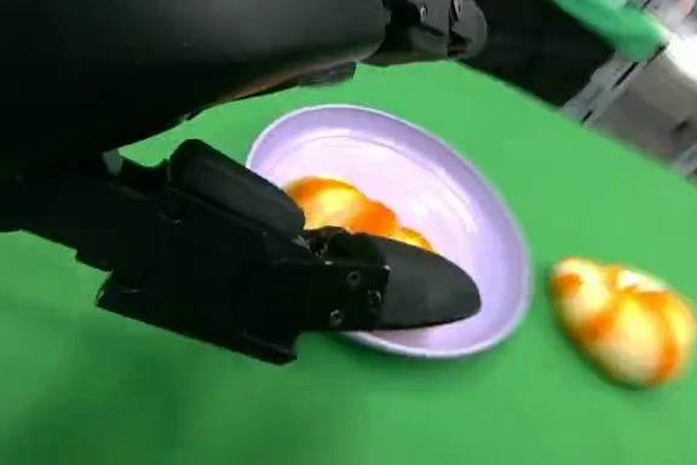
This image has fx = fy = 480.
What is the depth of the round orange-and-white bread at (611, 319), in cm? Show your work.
Physical size ≈ 9.6 cm
Endpoints: (555, 301), (693, 347)
Apparent size = √((693 - 555)² + (347 - 301)²) = 145 px
Depth = focal length · physical size / apparent size = 480 · 9.6 / 145 = 31.8 cm
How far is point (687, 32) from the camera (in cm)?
151.4
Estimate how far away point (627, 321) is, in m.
0.315
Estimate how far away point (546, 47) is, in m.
1.061
